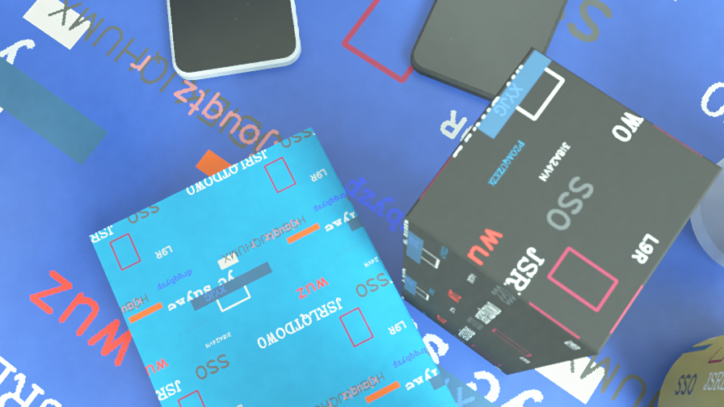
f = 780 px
Between pixel (174, 273) and the box at pixel (548, 220), the one that comes first in depth is the box at pixel (548, 220).
In camera coordinates, pixel (359, 387) has a depth of 390 mm.
In this image, the depth of pixel (413, 315) is roughly 428 mm.
Straight-line distance, the box at pixel (548, 220) to pixel (537, 371): 204 mm.
